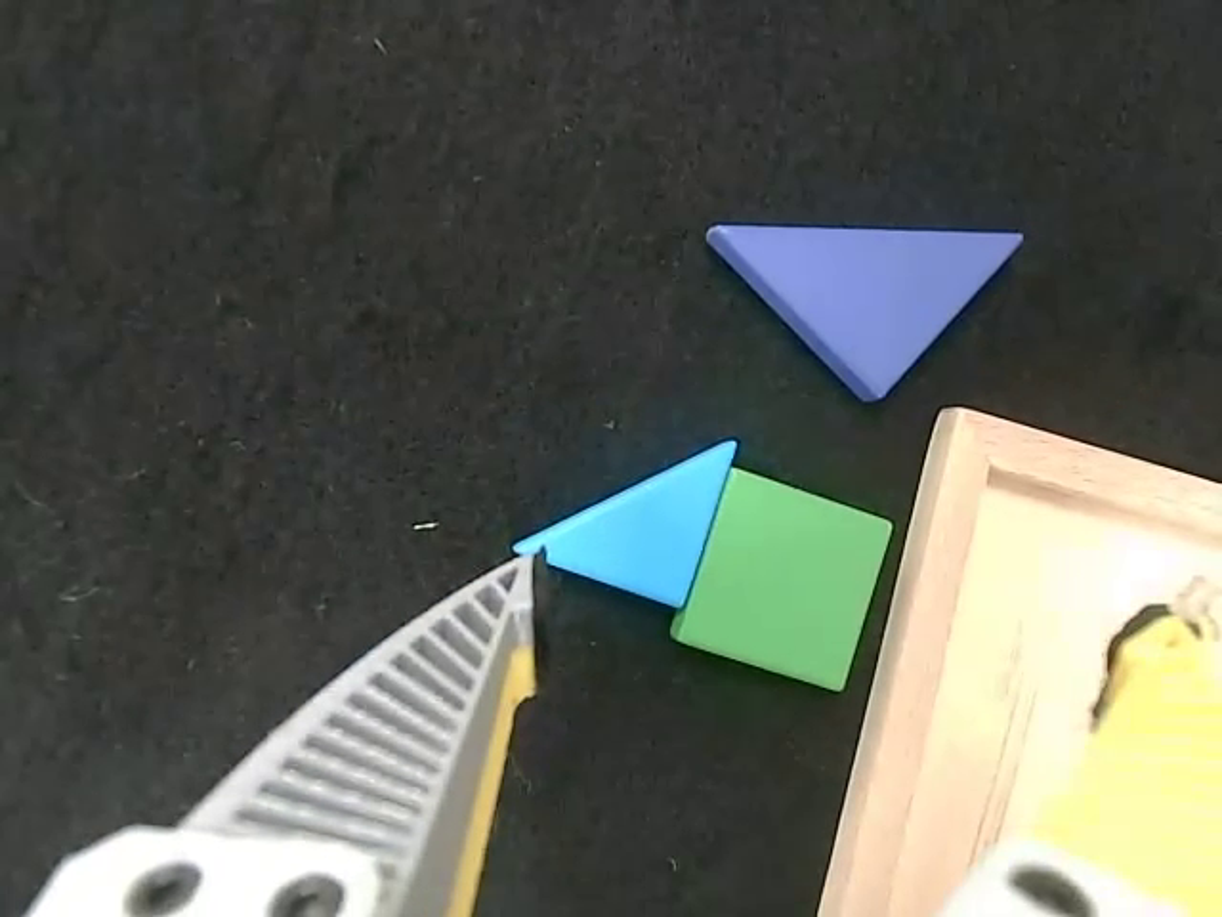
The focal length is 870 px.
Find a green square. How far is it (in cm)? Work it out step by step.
Pixel: (791, 562)
Edge pixels: (755, 665), (811, 496)
Span in the image = √((811 − 755)² + (665 − 496)²) = 178 px
Real span ≈ 3.4 cm
Distance = focal length × real span / span in the image = 870 × 3.4 / 178 = 16.6 cm
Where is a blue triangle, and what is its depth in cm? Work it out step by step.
Pixel: (867, 297)
Edge pixels: (859, 396), (865, 230)
Span in the image = √((865 − 859)² + (396 − 230)²) = 166 px
Real span ≈ 3.2 cm
Distance = focal length × real span / span in the image = 870 × 3.2 / 166 = 16.8 cm
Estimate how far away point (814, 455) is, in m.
0.176
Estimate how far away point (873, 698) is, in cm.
17.5
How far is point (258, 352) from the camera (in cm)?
16.1
